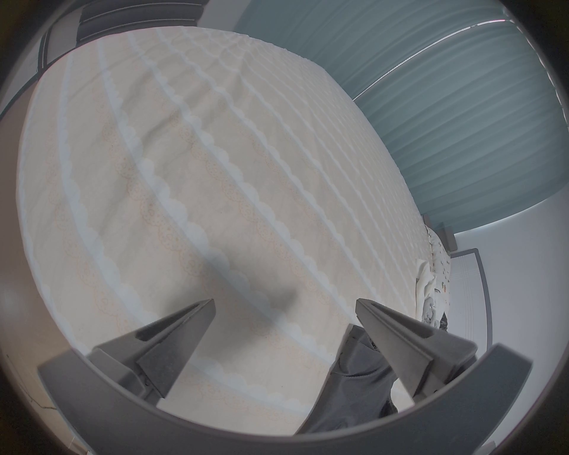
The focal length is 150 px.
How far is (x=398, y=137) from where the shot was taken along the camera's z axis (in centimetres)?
102.4

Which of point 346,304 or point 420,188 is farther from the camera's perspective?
point 420,188

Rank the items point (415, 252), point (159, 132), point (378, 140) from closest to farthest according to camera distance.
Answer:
point (159, 132)
point (415, 252)
point (378, 140)

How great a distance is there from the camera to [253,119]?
0.672 ft

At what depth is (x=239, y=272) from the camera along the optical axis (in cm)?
13.9

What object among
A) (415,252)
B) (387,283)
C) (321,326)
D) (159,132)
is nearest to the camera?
(159,132)

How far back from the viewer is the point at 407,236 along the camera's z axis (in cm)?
52.7

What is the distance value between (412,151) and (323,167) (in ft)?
4.643

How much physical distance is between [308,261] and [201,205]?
0.452 feet

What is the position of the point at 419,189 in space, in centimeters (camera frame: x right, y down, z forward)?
(132.1, -37.5, 116.7)

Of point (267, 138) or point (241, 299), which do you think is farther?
point (267, 138)

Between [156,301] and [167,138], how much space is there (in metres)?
0.160

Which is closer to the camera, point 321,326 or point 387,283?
point 321,326

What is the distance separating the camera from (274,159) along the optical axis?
0.207 m

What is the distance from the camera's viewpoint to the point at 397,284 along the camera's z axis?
13.85 inches

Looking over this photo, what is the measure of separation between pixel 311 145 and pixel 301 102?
156mm

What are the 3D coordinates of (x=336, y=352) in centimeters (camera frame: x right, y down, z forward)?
(7.6, 17.9, 17.7)

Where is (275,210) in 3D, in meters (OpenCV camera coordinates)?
(-0.010, -0.021, 0.184)

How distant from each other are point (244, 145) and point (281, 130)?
9.0cm

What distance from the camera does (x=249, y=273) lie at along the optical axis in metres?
0.144

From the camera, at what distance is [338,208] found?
10.41 inches

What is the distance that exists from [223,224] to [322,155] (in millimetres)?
242

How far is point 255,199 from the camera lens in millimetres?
172
